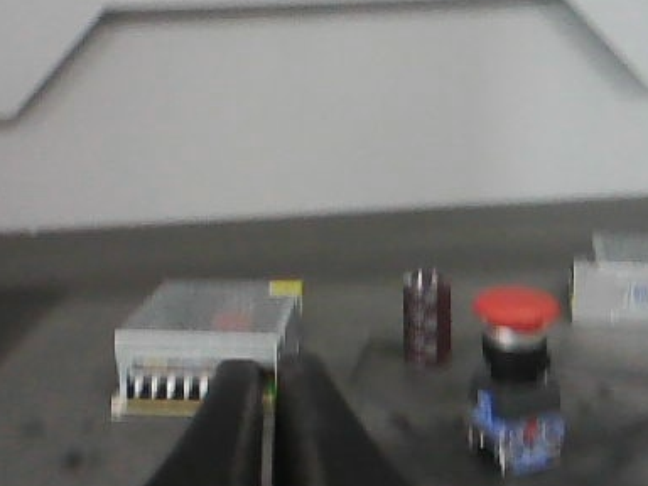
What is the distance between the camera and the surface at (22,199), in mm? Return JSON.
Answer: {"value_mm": 944}
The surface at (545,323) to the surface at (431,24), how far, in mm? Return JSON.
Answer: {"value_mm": 638}
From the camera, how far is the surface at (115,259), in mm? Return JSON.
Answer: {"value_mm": 814}
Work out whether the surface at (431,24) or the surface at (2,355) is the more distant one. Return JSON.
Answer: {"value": "surface at (431,24)"}
